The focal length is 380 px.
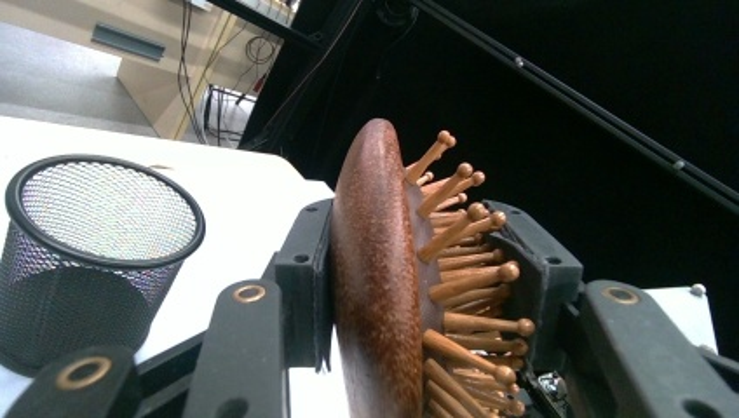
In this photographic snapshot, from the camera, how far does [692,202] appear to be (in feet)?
3.046

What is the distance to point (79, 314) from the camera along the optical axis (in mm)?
188

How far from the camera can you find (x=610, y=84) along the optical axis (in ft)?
3.293

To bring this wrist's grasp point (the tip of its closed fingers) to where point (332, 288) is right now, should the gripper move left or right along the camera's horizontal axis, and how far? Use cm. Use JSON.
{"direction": "left", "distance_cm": 1.8}

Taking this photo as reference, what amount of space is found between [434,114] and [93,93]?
1.417m

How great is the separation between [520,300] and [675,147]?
44.55 inches

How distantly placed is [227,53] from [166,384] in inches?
65.41

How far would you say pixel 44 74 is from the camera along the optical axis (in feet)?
4.866

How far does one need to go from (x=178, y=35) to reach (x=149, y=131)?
46.0cm

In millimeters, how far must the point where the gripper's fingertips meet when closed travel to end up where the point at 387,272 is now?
41

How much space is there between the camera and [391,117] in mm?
1445

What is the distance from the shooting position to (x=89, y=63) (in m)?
1.736

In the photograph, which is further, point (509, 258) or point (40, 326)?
point (40, 326)

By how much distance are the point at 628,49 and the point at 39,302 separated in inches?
49.09

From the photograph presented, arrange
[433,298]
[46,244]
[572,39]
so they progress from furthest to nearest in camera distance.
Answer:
[572,39]
[46,244]
[433,298]

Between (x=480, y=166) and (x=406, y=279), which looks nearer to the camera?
(x=406, y=279)

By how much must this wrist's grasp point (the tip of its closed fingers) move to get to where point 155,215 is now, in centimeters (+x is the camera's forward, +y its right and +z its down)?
(12.6, -14.6, -0.4)

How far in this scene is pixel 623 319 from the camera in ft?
0.208

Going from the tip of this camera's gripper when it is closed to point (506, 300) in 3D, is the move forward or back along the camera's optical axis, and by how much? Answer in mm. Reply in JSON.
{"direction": "back", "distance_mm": 24}

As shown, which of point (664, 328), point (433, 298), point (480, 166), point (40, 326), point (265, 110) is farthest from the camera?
point (265, 110)

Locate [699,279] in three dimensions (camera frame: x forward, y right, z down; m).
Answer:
(0.939, 0.823, 0.177)

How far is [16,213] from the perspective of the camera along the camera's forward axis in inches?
6.44

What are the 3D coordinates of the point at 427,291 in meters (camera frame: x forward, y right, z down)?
(0.085, 0.013, 0.019)

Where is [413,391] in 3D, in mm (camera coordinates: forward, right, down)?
(67, 8, 33)

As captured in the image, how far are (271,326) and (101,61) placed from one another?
229.5cm

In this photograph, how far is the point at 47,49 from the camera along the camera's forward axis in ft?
5.348
